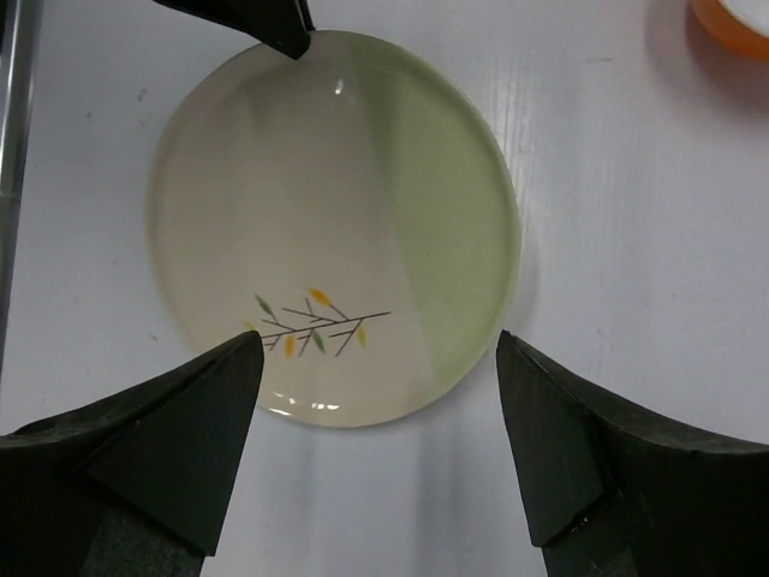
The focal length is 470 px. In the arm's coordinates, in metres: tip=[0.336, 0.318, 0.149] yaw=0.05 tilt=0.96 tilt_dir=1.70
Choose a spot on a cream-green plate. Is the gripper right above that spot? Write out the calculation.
Cream-green plate: pixel (332, 213)
Spot straight below the gripper: (411, 335)
Offset right in the image ≈ -0.045 m
Offset up in the image ≈ 0.070 m
Image right, in the arm's axes = (cos(yaw), sin(yaw)) = (cos(0.05), sin(0.05)) = (0.999, 0.050)
Image up, in the arm's axes = (-sin(yaw), cos(yaw)) = (-0.050, 0.999)
Move = offset right · image right + offset up · image up = -0.045 · (0.999, 0.050) + 0.070 · (-0.050, 0.999) = (-0.048, 0.068) m
Target = tip + move = (0.336, 0.318) + (-0.048, 0.068) = (0.288, 0.386) m
Distance to move = √((-0.048)² + 0.068²) = 0.083 m
Lined up (within 0.02 m)? 0.083 ≥ 0.02, so no
